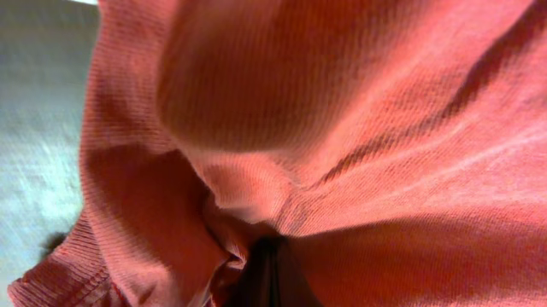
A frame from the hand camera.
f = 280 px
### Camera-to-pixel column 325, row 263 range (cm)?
Approx. 10.5 cm.

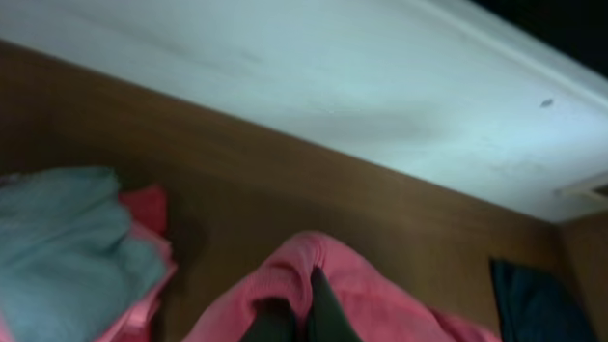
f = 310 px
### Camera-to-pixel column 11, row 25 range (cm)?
Approx. 52.1 cm.

